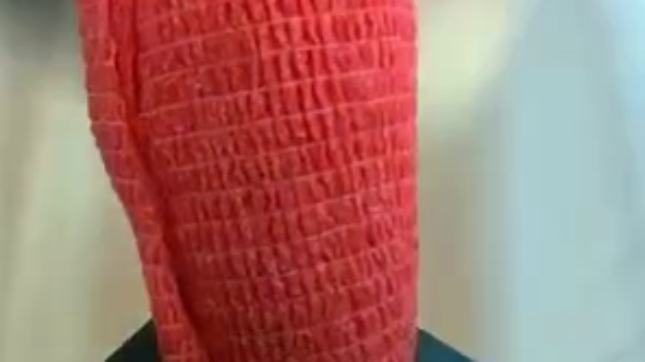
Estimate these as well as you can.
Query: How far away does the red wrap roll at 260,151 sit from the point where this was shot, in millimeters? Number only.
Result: 67
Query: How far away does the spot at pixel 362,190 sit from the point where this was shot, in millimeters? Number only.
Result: 70
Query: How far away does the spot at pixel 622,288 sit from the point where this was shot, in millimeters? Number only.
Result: 371
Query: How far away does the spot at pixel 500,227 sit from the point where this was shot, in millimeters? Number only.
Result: 409
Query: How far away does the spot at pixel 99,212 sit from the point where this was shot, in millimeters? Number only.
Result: 387
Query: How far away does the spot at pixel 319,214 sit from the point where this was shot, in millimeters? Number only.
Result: 68
